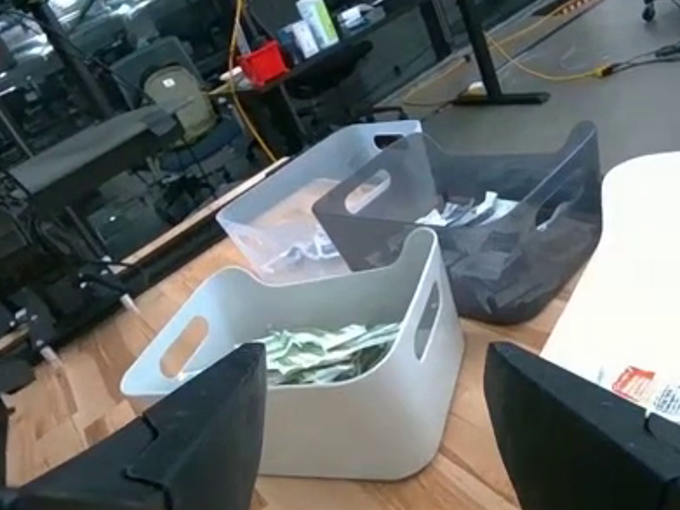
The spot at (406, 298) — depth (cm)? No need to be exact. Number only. 39
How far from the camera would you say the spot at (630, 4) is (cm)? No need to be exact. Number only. 412
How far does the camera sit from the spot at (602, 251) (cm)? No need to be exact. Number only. 32
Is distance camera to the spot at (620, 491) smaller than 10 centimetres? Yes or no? yes
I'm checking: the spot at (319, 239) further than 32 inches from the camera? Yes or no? no
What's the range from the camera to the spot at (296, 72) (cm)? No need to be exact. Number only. 257
